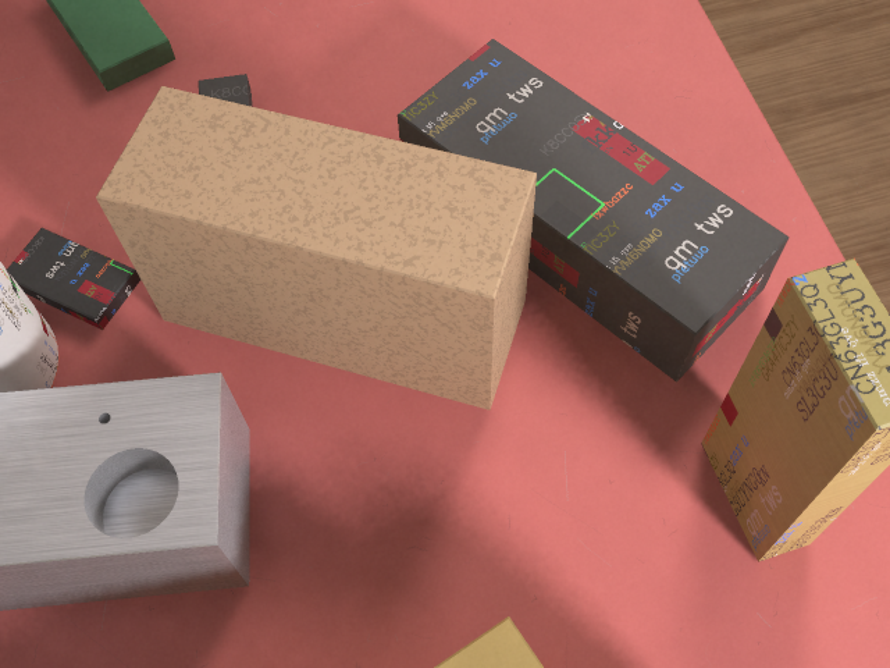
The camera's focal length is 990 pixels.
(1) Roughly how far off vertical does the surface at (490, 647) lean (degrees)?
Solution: 90°
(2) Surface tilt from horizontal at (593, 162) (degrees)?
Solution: 0°
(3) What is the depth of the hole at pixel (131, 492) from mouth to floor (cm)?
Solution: 2.1 centimetres
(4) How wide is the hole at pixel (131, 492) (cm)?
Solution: 3.4 centimetres
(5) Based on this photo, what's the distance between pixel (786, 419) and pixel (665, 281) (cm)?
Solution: 9.5 centimetres
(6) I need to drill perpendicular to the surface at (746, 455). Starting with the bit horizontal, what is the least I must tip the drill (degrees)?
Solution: 0°
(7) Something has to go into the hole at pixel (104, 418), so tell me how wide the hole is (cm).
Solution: 0.5 centimetres
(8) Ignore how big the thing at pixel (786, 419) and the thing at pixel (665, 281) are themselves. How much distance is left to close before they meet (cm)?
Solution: 3.0 centimetres
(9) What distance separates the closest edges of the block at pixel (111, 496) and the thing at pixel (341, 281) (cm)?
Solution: 3.9 centimetres
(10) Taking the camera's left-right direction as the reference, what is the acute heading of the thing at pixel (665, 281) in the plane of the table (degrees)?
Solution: 44°
